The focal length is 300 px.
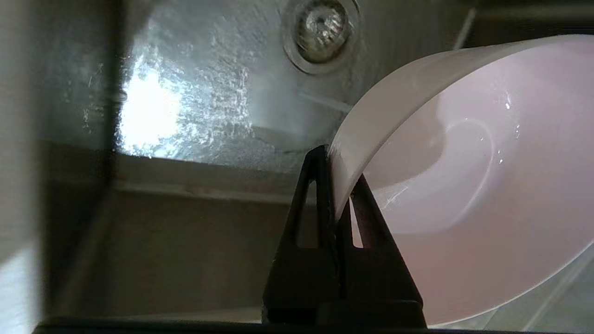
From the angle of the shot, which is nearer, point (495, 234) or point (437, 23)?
point (495, 234)

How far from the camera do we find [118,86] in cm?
36.8

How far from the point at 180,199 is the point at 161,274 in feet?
0.457

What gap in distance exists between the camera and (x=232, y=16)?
1.243 feet

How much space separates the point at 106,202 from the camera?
0.382 meters

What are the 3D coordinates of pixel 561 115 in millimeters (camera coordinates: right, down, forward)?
(124, -26, 141)

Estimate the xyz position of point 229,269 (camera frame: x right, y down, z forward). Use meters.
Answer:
(-0.081, 0.118, 0.357)

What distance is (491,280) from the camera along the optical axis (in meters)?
0.164

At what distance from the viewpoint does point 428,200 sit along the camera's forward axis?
17.7 centimetres

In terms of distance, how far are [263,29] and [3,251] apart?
346 millimetres

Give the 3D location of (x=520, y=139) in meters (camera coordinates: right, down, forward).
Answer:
(0.118, -0.016, 0.158)

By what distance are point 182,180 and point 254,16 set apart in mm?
248

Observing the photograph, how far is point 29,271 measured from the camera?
211 millimetres

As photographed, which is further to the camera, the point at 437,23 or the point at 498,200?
the point at 437,23

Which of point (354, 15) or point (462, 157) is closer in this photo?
point (462, 157)

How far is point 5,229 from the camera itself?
0.640 feet

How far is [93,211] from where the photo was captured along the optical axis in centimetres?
34.2

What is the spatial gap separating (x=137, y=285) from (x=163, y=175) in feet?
0.563

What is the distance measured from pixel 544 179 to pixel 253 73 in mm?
352

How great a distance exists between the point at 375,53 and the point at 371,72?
27 mm

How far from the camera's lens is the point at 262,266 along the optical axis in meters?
0.376
